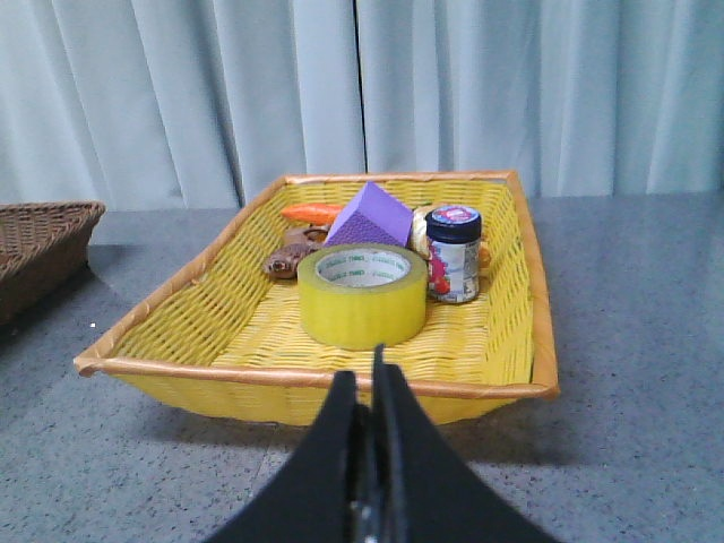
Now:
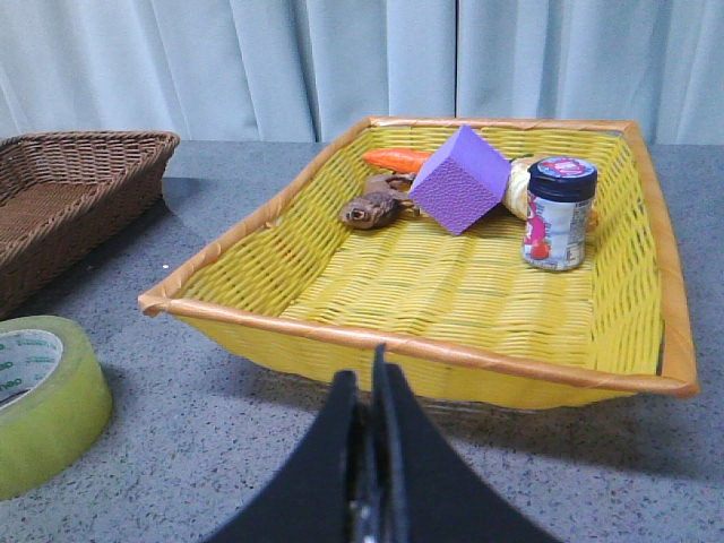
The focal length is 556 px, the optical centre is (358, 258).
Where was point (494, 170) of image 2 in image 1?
[398, 219]
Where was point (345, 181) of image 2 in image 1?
[266, 236]
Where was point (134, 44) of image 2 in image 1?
[58, 122]
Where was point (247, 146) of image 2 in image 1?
[172, 214]
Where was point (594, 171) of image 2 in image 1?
[478, 216]
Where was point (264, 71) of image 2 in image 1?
[187, 144]
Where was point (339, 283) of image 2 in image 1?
[265, 330]
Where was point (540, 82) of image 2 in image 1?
[437, 148]
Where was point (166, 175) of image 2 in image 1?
[92, 243]
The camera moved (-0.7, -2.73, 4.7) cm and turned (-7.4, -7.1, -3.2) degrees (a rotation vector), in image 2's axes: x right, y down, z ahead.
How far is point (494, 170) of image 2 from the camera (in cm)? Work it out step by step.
Same point in image 1: (398, 219)
Lens distortion: small
With the camera's turn undone = (398, 219) rotated by (7.4, 7.1, 3.2) degrees = (474, 149)
Shift in y = 149 - 170 = -21 px
Pixels from centre = 149 - 258 = -109 px
Depth = (focal length * move down - pixels from centre * move ahead) / shift = (556 * (-2.73) - (-109) * 4.7) / (-21) = (-1517.88 - (-512.3)) / (-21) = -1005.58 / (-21) = 47.9 cm
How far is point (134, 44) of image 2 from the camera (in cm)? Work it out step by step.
Same point in image 1: (58, 122)
Lens distortion: small
With the camera's turn undone = (58, 122) rotated by (7.4, 7.1, 3.2) degrees = (141, 38)
Shift in x = 141 - 134 = 7 px, too small to triangulate
Depth by eye ~ 78.7 cm
